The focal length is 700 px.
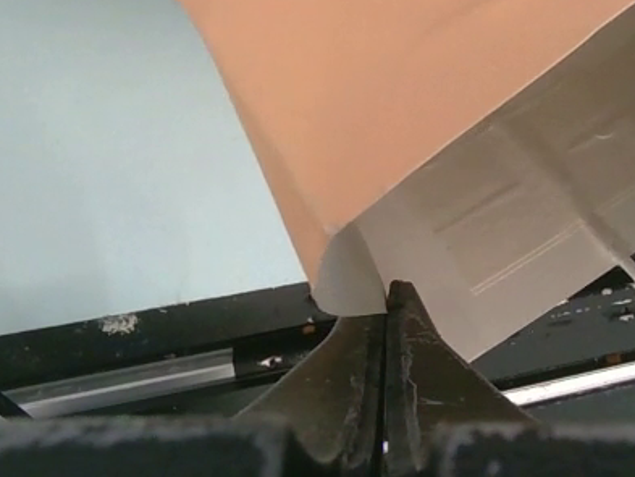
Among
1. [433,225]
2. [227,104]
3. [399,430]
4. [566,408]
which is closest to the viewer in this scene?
[399,430]

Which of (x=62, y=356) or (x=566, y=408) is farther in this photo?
(x=566, y=408)

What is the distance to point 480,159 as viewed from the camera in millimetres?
201

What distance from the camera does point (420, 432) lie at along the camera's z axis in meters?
0.07

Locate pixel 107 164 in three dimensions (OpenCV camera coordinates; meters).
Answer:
(-0.096, -0.035, 0.334)

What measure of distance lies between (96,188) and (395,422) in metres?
0.28

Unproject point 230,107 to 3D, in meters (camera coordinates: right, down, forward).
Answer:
(-0.040, -0.062, 0.333)

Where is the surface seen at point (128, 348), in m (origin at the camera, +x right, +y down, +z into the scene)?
(-0.094, 0.055, 0.367)

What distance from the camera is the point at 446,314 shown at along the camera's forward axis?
19.1cm

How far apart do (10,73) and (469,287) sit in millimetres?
234

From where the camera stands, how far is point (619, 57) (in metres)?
0.20

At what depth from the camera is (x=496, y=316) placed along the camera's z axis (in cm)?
19.3

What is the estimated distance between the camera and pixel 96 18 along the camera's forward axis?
0.32 metres

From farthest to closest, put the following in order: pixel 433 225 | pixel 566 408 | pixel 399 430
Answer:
pixel 566 408
pixel 433 225
pixel 399 430

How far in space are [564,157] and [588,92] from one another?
0.070 ft

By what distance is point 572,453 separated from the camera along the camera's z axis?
1.25 inches

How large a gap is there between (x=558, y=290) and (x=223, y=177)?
0.626 ft

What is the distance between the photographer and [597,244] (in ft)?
0.64

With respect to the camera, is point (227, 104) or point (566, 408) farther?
point (566, 408)

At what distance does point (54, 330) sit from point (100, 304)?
1.25 inches

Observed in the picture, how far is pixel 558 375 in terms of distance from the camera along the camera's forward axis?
1.270 feet

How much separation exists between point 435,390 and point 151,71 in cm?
27.3

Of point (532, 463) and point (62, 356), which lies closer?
point (532, 463)
